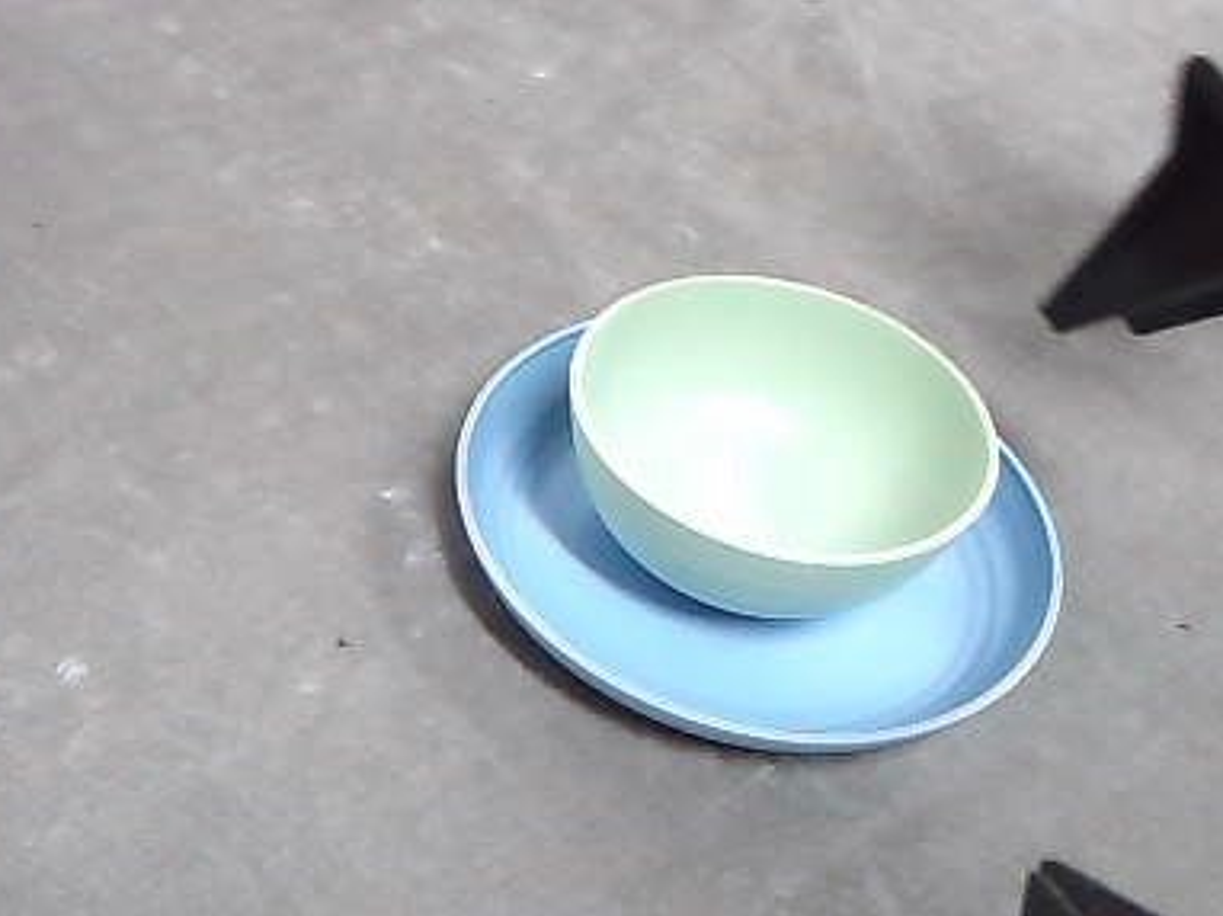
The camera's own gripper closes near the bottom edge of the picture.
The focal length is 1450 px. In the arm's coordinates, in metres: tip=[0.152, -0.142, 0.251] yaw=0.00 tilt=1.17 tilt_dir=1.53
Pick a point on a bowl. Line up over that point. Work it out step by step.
Bowl: at (785, 433)
Where the gripper would land: below the picture
Offset right in the picture ~ 0.124 m
Offset up in the picture ~ 0.341 m
Picture right, in the arm's axes = (cos(yaw), sin(yaw)) = (cos(0.00), sin(0.00)) = (1.000, 0.000)
Picture up, in the arm's axes = (-sin(yaw), cos(yaw)) = (0.000, 1.000)
Move = offset right * picture right + offset up * picture up = 0.124 * (1.000, 0.000) + 0.341 * (0.000, 1.000) = (0.124, 0.341) m
New position = tip + move = (0.152, -0.142) + (0.124, 0.341) = (0.276, 0.199) m
Distance to move = sqrt(0.124**2 + 0.341**2) = 0.363 m
Lined up before the move (within 0.02 m)? 0.363 >= 0.02, so no
